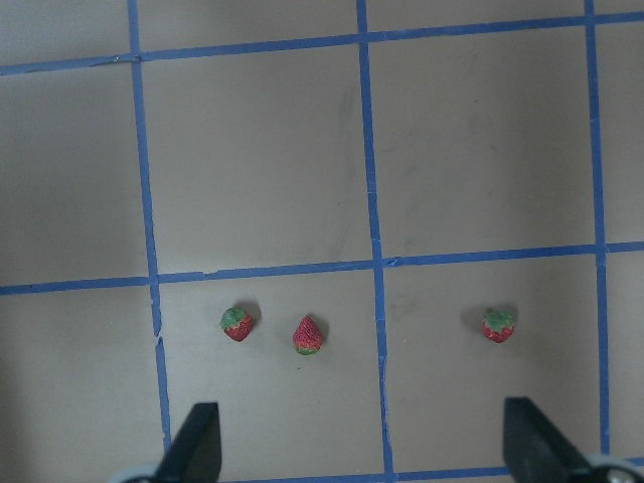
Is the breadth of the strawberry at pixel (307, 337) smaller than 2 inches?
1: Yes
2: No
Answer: 1
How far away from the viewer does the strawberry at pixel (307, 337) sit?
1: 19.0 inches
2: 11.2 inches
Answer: 1
